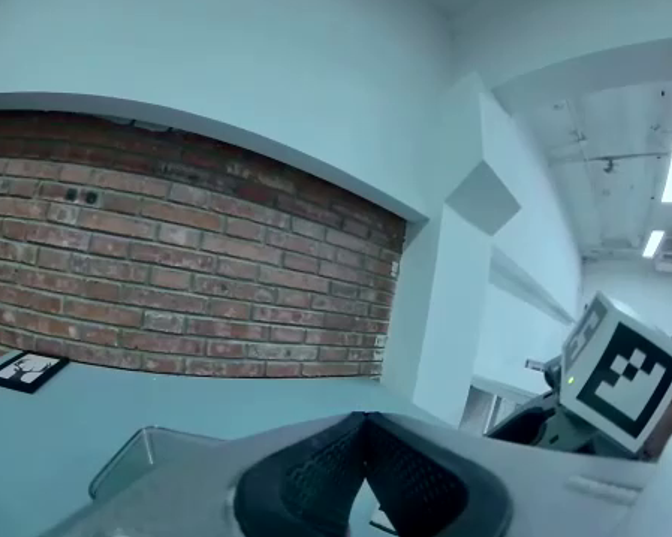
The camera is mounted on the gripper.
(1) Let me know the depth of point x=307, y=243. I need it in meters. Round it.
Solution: 0.76 m.
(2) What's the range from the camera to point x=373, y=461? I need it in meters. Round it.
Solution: 0.08 m.
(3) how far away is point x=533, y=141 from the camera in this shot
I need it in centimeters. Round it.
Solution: 175 cm.
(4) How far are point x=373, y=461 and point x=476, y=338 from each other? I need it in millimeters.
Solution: 1046 mm.
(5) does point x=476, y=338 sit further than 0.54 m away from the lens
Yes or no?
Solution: Yes.
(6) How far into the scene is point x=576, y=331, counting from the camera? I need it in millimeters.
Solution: 111 mm.
